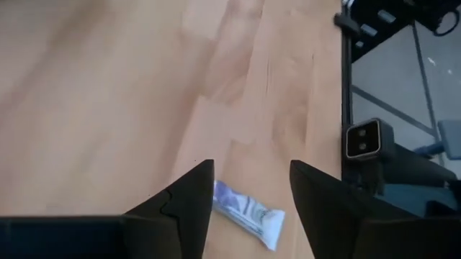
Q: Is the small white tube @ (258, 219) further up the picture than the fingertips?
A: No
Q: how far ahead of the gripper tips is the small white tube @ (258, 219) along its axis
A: 7.3cm
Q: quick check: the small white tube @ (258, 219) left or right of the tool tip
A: Right
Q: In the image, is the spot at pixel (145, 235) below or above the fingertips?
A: Below
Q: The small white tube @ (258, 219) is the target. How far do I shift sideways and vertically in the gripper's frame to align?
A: Right: 1.3cm; down: 9.0cm
